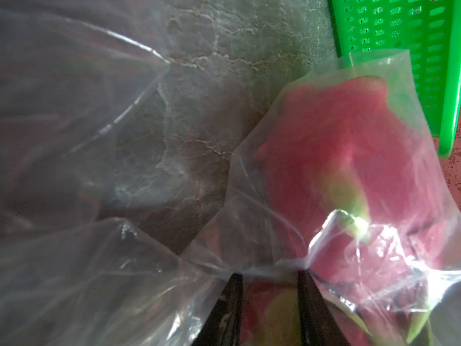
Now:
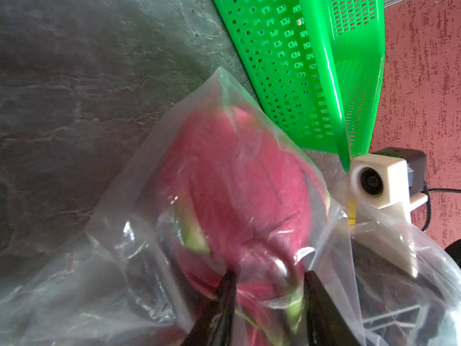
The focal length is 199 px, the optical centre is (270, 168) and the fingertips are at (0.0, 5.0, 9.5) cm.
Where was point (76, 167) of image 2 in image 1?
[209, 99]
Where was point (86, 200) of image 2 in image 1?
[213, 134]
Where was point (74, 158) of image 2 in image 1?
[209, 89]
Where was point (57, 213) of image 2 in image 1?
[193, 140]
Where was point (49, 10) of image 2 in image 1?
out of view
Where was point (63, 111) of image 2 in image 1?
[206, 41]
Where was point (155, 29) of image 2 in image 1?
out of view
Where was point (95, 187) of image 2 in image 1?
[220, 123]
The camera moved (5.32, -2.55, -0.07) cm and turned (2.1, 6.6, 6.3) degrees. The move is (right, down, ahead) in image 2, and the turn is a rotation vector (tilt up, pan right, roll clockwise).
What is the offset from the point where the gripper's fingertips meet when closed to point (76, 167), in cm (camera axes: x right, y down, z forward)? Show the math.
Same point in image 1: (209, 99)
Lens distortion: small
Corrected for the turn = (209, 99) rotated by (-2.1, -6.6, -6.3) degrees = (177, 113)
Parallax in x = 177 - 76 = 101 px
Pixels from centre = 177 - 270 = -93 px
Depth = (focal length · move right - pixels from centre · move ahead) / parallax = (199 · 5.32 - (-93) · (-0.07)) / 101 = (1058.68 - 6.51) / 101 = 1052.17 / 101 = 10.4 cm
Right of the camera = (x - centre x) · depth / focal length = (76 - 270) · 10.4 / 199 = -10.1 cm
Down from the camera = (y - centre y) · depth / focal length = (167 - 168) · 10.4 / 199 = -0.1 cm
From the fingertips = (right, down, depth) - fingertips = (-10.1, -0.1, 10.4) - (0.0, 5.0, 9.5) = (-10.1, -5.1, 0.9) cm
Is that point where the fingertips would close? no
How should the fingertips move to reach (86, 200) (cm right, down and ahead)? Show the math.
Same point in image 1: (213, 134)
Lens distortion: small
Corrected for the turn = (213, 134) rotated by (-2.1, -6.6, -6.3) degrees = (184, 148)
Parallax in x = 184 - 86 = 98 px
Pixels from centre = 184 - 270 = -86 px
Depth = (focal length · move right - pixels from centre · move ahead) / parallax = (199 · 5.32 - (-86) · (-0.07)) / 98 = (1058.68 - 6.02) / 98 = 1052.66 / 98 = 10.7 cm
Right of the camera = (x - centre x) · depth / focal length = (86 - 270) · 10.7 / 199 = -9.9 cm
Down from the camera = (y - centre y) · depth / focal length = (200 - 168) · 10.7 / 199 = 1.7 cm
From the fingertips = (right, down, depth) - fingertips = (-9.9, 1.7, 10.7) - (0.0, 5.0, 9.5) = (-9.9, -3.3, 1.2) cm
Is that point where the fingertips would close? no
